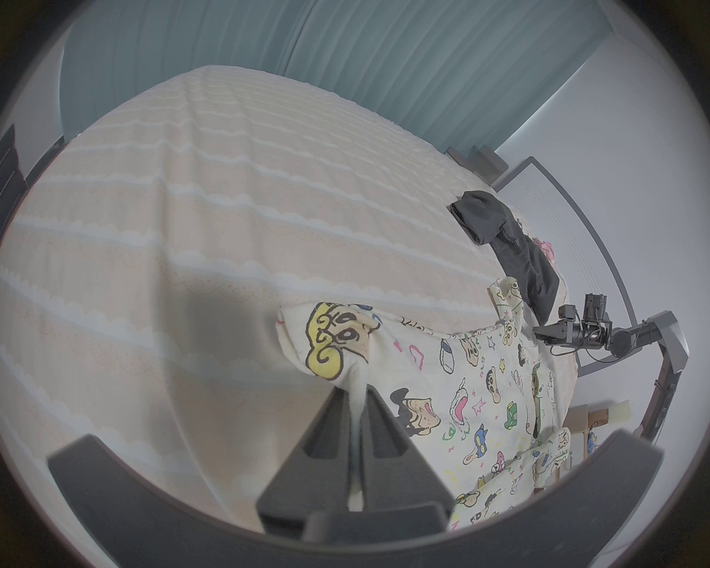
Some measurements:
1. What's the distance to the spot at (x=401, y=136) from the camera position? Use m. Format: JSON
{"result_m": 0.658}
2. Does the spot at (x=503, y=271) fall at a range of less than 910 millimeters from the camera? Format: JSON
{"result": true}
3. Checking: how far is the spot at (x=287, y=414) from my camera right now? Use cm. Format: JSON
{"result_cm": 10.9}
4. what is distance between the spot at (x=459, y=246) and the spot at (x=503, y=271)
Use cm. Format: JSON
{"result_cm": 21.1}
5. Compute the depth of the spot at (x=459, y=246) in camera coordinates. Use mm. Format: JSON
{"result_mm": 366}
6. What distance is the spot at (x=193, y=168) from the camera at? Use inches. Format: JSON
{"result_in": 6.3}
